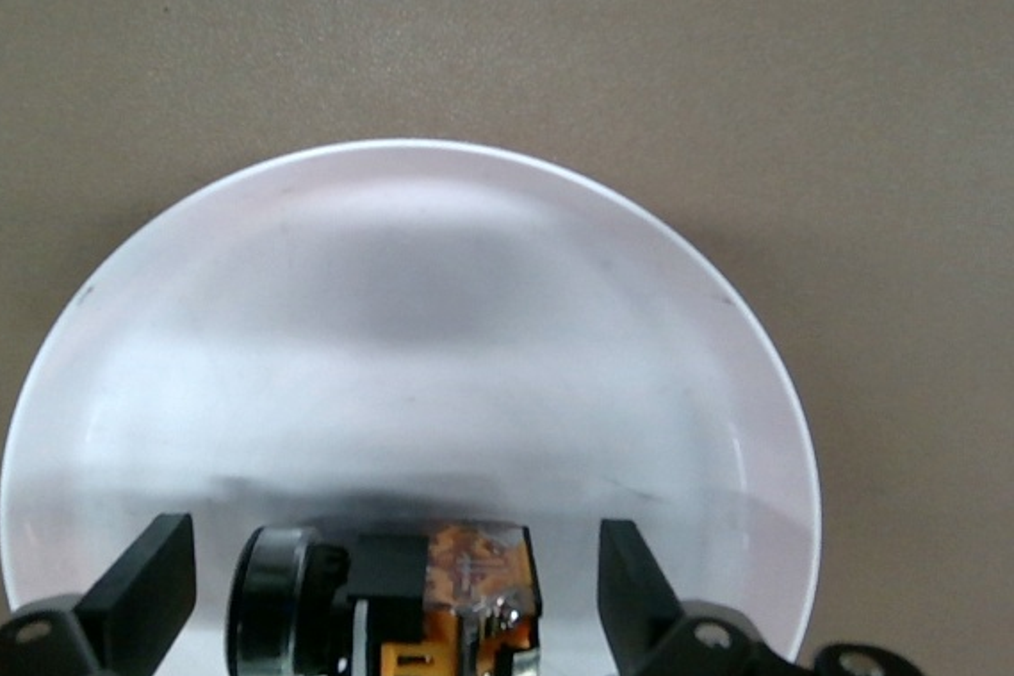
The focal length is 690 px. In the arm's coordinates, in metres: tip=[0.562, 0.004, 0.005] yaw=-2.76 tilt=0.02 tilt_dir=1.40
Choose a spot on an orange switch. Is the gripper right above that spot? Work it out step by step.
Orange switch: at (439, 662)
Going straight down, the gripper lands at: (402, 535)
Gap right in the image ≈ 0.009 m
Gap up in the image ≈ -0.009 m
Image right, in the arm's axes = (cos(yaw), sin(yaw)) = (cos(-2.76), sin(-2.76)) = (-0.928, -0.372)
Image up, in the arm's axes = (-sin(yaw), cos(yaw)) = (0.372, -0.928)
Move = gap right · image right + gap up · image up = 0.009 · (-0.928, -0.372) + (-0.009) · (0.372, -0.928) = (-0.012, 0.005) m
New position = tip + move = (0.562, 0.004) + (-0.012, 0.005) = (0.550, 0.009) m
Distance to move = √((-0.012)² + 0.005²) = 0.013 m
Lined up (within 0.02 m)? 0.013 < 0.02, so yes
